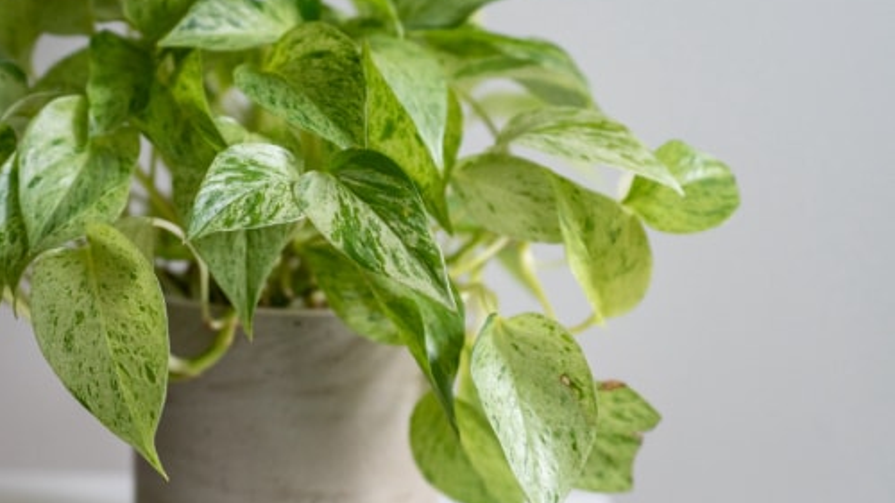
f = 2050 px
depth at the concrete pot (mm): 939
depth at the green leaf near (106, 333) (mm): 787
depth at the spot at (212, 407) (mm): 944
